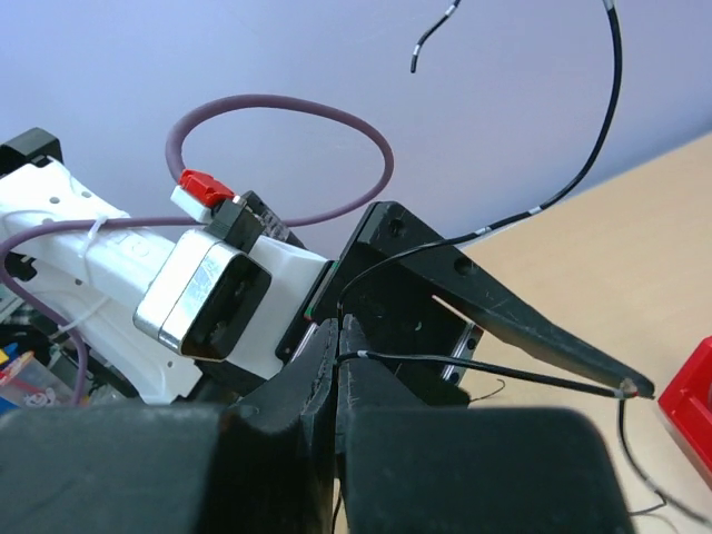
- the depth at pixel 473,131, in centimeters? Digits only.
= 61.9
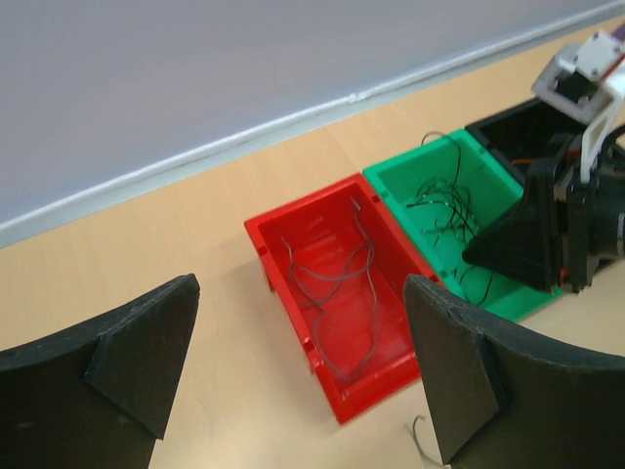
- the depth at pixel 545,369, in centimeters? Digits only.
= 6.0
